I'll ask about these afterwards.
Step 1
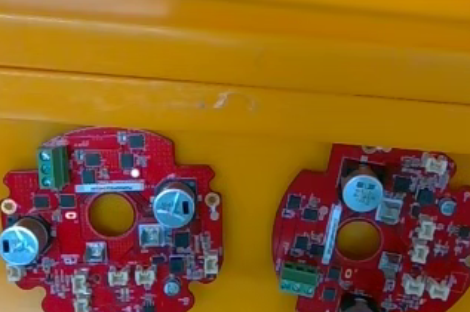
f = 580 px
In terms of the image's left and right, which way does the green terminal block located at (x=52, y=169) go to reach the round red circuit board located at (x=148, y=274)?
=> right
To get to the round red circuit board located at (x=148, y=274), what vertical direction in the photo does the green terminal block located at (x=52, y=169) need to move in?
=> down
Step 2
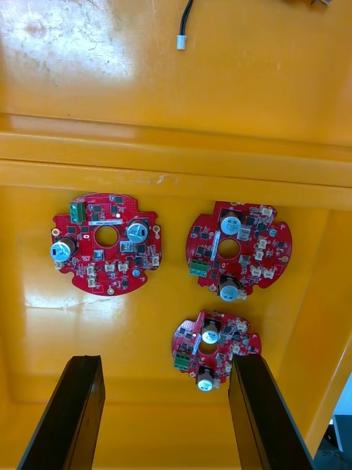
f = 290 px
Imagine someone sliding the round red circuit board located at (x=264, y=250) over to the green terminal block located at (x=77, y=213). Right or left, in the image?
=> left
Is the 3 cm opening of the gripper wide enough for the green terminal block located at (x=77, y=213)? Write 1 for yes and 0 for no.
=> 1
